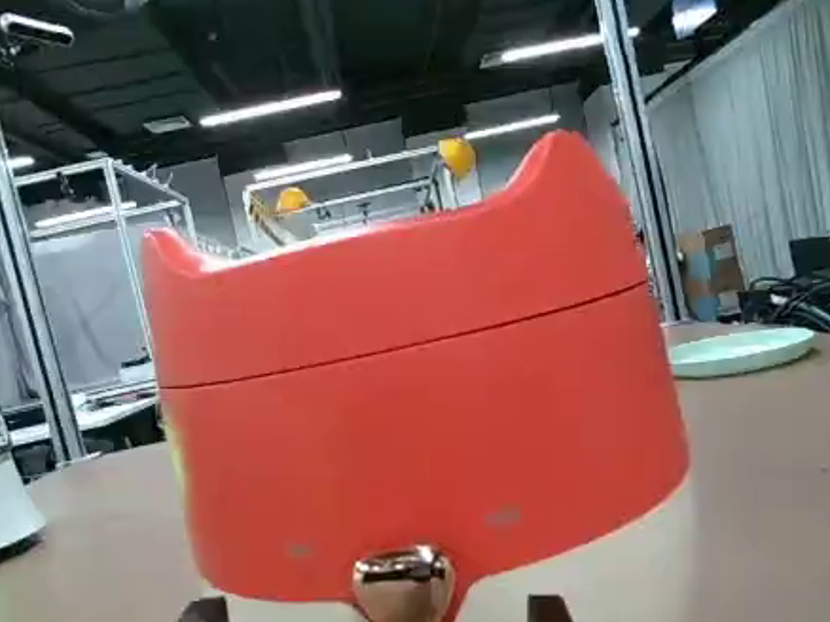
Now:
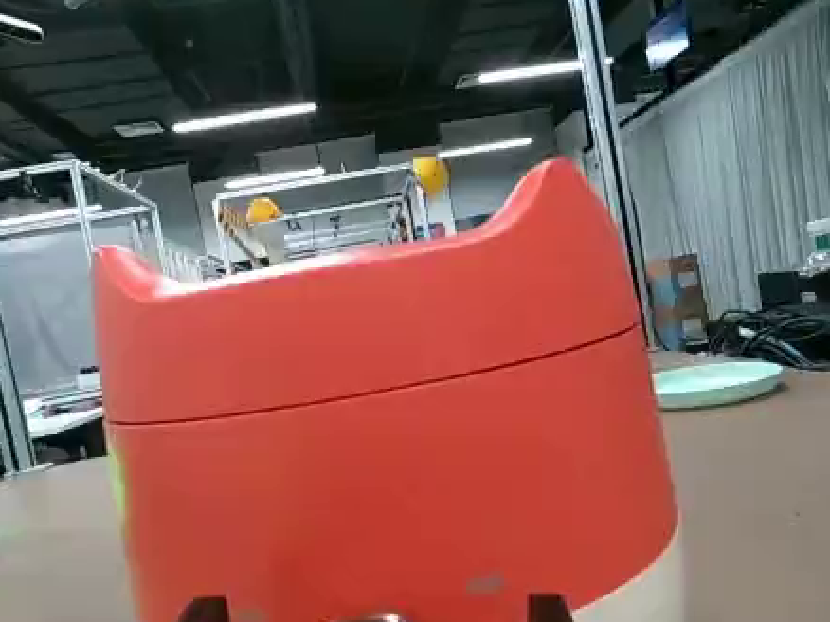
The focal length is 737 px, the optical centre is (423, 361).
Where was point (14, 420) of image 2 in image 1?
[63, 412]
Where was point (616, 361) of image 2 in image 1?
[624, 315]
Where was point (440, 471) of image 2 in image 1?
[462, 417]
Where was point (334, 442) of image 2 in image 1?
[366, 394]
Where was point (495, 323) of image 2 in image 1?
[507, 282]
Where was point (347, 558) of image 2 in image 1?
[382, 497]
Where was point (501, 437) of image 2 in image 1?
[516, 385]
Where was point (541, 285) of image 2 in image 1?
[548, 247]
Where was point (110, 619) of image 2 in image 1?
[166, 588]
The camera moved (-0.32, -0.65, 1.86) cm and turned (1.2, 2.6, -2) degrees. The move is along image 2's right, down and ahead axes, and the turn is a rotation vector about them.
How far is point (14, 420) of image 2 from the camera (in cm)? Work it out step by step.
Match in image 1: (63, 412)
Lens distortion: small
With the camera's turn undone = (63, 412) rotated by (-1.2, -2.6, 2) degrees = (18, 415)
Disparity in y = 415 - 420 = -5 px, too small to triangulate
Estimated depth: about 135.2 cm
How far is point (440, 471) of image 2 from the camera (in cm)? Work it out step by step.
Match in image 1: (462, 417)
Lens distortion: small
With the camera's turn undone = (462, 417) rotated by (-1.2, -2.6, 2) degrees = (426, 433)
Disparity in y = 433 - 471 = -38 px
Pixels from centre = 433 - 361 = 72 px
Depth = (focal length * move down - pixels from centre * move ahead) / disparity = (737 * (-0.65) - 72 * 1.86) / (-38) = (-479.05 - 133.92) / (-38) = -612.97 / (-38) = 16.1 cm
